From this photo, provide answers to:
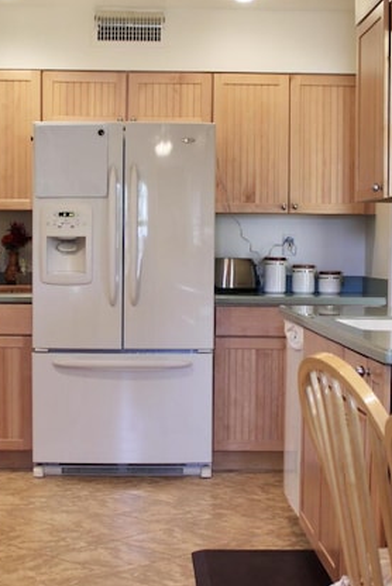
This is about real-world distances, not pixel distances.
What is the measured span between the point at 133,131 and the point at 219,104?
89 centimetres

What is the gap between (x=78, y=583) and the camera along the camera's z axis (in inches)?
137

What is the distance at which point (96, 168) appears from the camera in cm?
497

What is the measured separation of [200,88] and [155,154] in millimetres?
893

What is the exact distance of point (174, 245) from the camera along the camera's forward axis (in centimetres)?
500

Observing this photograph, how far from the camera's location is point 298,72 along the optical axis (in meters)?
5.75

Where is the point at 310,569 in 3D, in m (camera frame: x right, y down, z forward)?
(0.41, 0.98, 3.68)

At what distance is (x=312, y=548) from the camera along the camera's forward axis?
12.9 ft

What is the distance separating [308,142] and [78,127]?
4.58 ft

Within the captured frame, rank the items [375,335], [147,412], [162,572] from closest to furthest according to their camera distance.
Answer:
[375,335], [162,572], [147,412]

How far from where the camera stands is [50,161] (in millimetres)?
4979

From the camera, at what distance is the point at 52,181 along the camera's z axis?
196 inches

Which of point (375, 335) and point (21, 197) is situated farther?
point (21, 197)

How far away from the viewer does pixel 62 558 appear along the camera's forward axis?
3769mm

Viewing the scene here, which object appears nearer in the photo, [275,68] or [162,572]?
[162,572]

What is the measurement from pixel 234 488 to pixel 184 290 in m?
0.97

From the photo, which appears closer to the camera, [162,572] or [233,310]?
[162,572]

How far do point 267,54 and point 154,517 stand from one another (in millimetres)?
2695

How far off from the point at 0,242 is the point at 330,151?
1.94 m

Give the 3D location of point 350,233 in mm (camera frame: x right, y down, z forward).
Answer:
(896, -346, 6094)

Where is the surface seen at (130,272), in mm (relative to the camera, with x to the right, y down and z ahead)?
(-313, -97, 4982)

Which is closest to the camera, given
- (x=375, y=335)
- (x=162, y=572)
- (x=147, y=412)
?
(x=375, y=335)

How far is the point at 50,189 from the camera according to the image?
4982 millimetres
